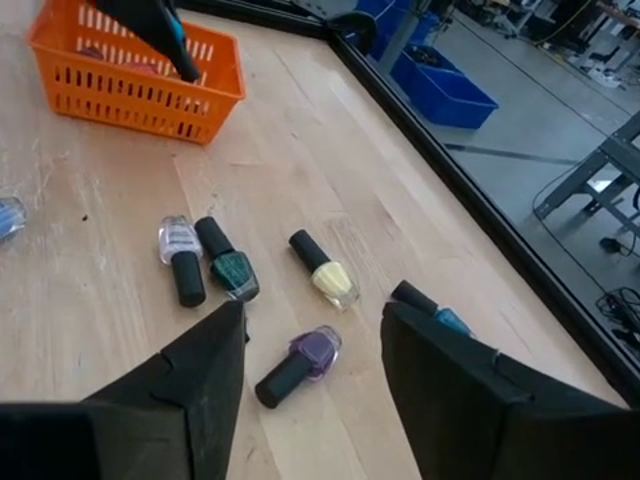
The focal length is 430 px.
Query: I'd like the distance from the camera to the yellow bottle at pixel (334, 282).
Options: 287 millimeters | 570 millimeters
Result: 287 millimeters
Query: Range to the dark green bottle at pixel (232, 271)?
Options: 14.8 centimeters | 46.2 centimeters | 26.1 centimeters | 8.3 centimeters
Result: 26.1 centimeters
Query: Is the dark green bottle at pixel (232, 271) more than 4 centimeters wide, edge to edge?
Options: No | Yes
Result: No
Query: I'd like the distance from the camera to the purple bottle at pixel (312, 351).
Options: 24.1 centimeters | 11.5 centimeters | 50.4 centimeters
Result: 24.1 centimeters
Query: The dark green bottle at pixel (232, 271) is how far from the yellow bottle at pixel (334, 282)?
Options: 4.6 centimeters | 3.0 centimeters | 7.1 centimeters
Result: 7.1 centimeters
